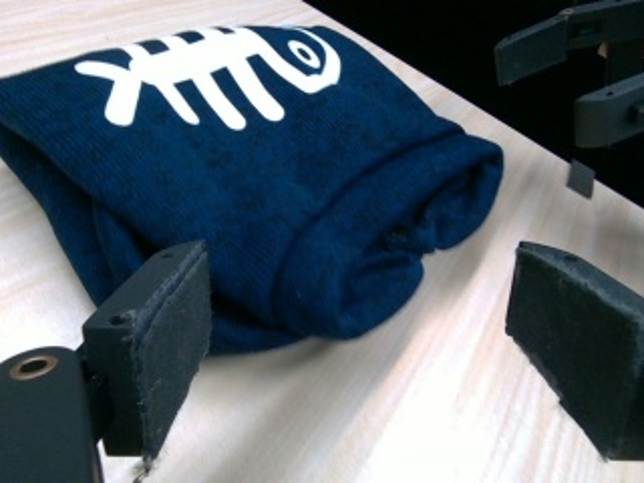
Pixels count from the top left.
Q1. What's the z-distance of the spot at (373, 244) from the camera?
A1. That's 182 mm.

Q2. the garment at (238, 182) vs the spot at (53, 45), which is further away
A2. The spot at (53, 45), I'd say.

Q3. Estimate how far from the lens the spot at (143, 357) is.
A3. 67 mm or so.

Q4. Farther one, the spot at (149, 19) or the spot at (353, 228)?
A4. The spot at (149, 19), I'd say.

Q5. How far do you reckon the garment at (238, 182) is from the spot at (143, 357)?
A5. They're about 109 mm apart.

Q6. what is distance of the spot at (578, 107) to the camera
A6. The depth is 183 mm.

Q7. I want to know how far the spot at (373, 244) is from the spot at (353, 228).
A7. My estimate is 11 mm.

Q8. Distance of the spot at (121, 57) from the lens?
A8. I'd say 180 mm.

